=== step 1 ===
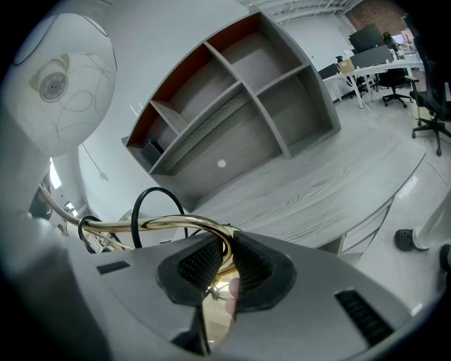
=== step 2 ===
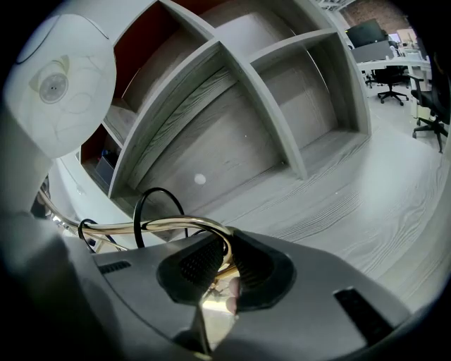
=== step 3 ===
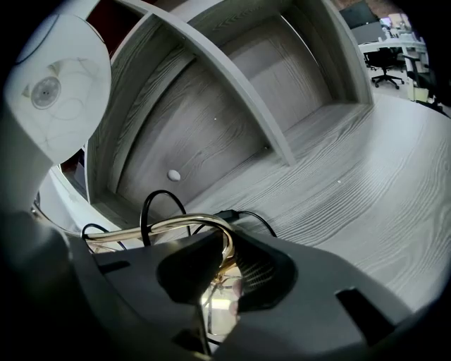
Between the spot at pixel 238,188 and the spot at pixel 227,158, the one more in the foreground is the spot at pixel 238,188.
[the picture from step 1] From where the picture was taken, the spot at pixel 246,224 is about 29cm away.
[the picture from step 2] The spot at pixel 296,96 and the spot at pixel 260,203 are 32cm apart.
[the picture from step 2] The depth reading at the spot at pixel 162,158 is 35cm.
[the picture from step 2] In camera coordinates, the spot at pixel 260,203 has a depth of 27cm.
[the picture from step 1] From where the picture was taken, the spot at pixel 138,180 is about 76cm away.
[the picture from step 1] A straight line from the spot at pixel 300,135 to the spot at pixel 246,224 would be 46cm long.
